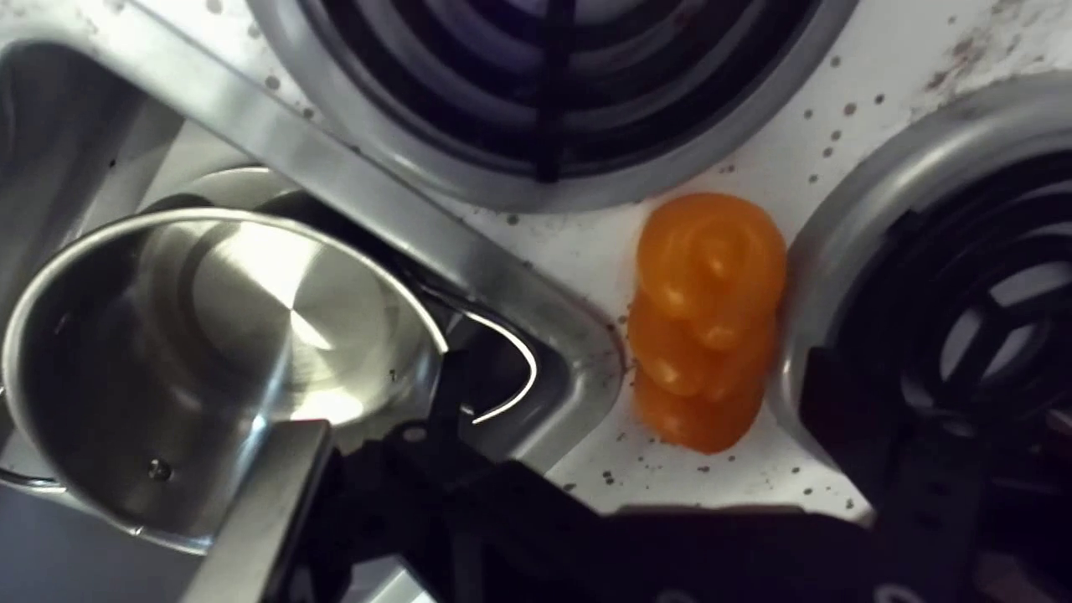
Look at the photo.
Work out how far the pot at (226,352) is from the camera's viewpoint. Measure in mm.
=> The camera is 238 mm from the pot at (226,352).
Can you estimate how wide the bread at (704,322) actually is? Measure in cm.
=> About 3.7 cm.
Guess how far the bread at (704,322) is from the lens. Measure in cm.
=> The depth is 14.7 cm.
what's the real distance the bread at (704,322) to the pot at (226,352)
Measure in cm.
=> That's roughly 18.5 cm.
